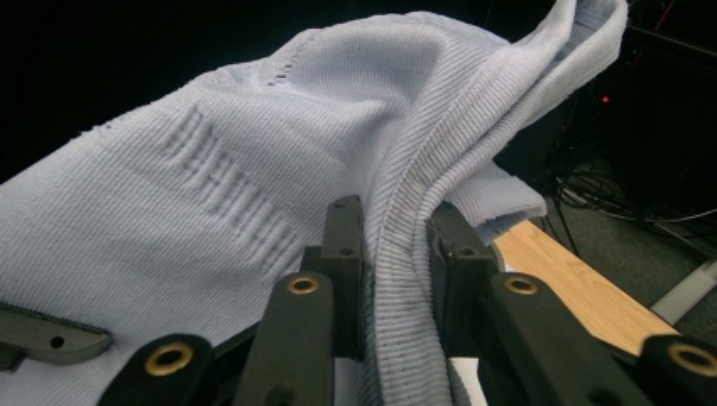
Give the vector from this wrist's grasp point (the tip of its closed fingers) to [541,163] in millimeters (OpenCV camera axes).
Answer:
(726, -165, 1347)

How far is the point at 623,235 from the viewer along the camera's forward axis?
144.6 cm

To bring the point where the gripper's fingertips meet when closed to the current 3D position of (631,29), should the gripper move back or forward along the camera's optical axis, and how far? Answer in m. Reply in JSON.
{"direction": "forward", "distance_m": 0.717}

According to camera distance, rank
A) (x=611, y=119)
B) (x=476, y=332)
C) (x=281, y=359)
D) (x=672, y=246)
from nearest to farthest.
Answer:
(x=281, y=359) → (x=476, y=332) → (x=672, y=246) → (x=611, y=119)

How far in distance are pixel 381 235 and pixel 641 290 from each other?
1539 millimetres

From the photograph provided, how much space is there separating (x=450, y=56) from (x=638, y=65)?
6.049ft

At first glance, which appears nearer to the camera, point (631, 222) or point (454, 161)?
point (454, 161)

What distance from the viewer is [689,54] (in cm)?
75.6

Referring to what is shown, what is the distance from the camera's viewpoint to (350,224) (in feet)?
0.281

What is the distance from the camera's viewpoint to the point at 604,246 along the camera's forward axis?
1.392 m

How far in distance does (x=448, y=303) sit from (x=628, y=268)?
158.2 cm

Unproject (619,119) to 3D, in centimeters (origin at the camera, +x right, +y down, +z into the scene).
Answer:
(111.3, -35.5, 154.8)

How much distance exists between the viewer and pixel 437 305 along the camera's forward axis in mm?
82

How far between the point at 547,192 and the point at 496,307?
171.0 cm

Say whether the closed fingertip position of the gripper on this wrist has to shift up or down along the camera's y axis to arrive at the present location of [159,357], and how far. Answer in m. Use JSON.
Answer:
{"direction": "down", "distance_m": 0.017}

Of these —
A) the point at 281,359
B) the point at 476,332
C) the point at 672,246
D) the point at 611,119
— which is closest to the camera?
the point at 281,359

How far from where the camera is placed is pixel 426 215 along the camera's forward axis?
9.0 centimetres

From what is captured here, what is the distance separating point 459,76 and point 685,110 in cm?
163.7

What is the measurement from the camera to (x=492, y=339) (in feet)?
0.217

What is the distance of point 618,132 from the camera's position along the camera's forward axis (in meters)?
1.561

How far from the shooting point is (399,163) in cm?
8.7

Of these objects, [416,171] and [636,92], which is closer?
[416,171]

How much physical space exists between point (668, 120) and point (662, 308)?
668 mm

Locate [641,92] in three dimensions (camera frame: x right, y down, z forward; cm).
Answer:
(112.4, -43.8, 144.2)

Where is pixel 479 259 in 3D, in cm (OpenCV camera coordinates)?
(2.4, 1.1, 7.2)

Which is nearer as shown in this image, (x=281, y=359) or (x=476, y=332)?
(x=281, y=359)

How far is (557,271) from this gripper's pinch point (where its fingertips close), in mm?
345
